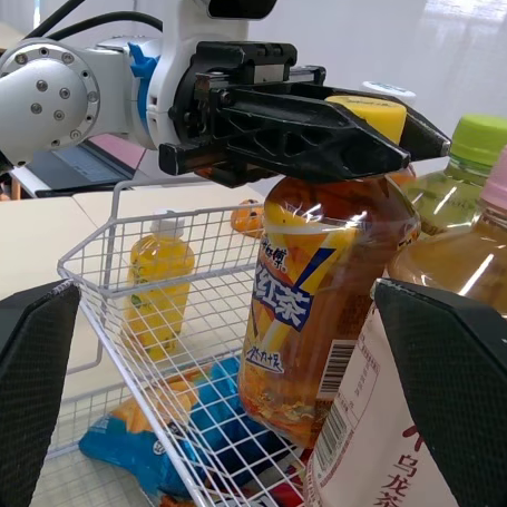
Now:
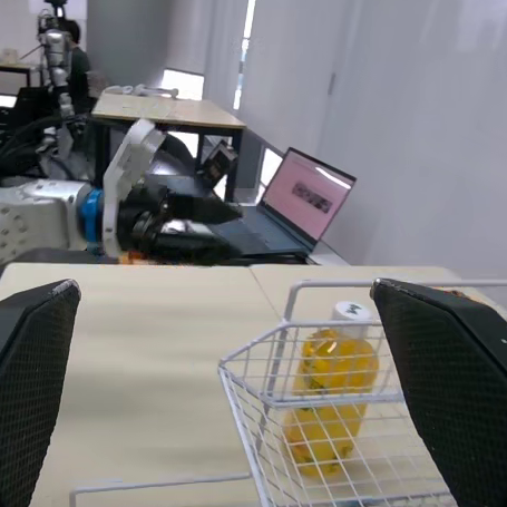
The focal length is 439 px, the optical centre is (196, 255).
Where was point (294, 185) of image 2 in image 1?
hidden
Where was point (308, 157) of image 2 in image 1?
hidden
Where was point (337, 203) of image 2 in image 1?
hidden
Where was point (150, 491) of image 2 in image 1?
hidden
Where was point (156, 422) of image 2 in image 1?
hidden
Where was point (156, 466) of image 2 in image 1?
hidden
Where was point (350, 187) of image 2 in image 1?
hidden
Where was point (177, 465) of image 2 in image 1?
hidden
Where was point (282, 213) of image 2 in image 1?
[98, 144]
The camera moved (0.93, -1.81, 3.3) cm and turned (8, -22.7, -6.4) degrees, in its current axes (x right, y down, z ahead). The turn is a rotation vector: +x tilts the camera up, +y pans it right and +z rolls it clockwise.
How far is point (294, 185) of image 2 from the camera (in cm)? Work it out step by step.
In image 1: hidden, so can't triangulate
Depth: about 120.3 cm
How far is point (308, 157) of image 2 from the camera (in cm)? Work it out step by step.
In image 1: hidden, so can't triangulate
Depth: about 121.0 cm
